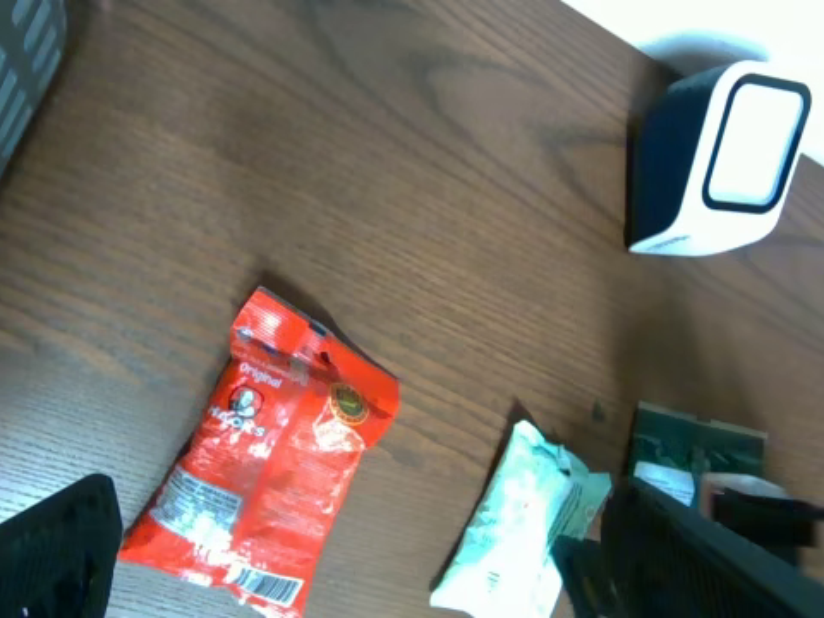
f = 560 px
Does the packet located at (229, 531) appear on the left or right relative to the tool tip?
Left
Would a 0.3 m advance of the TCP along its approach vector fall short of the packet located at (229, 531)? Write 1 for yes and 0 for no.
0
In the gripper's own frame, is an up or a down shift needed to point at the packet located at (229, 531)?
Down
